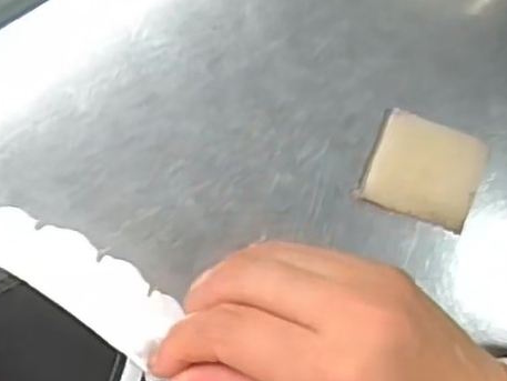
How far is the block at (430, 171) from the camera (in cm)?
39.1
